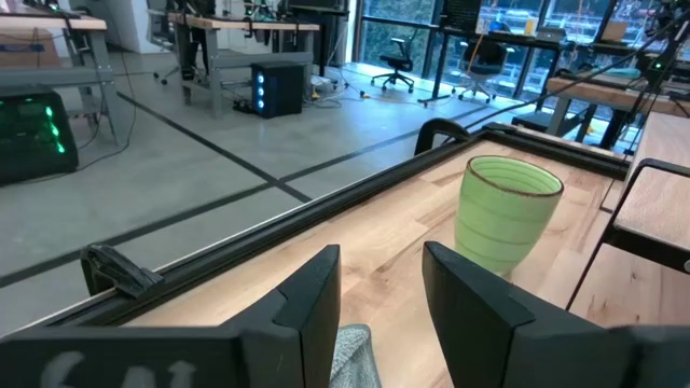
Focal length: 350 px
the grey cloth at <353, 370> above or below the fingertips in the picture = below
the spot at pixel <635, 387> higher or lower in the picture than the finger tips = lower
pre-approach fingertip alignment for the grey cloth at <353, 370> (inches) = 0.3 left / 5.3 down
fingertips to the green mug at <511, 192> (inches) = 9.1
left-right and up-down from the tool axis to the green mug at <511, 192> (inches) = 5.1 right / 1.7 down
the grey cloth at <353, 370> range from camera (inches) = 9.2
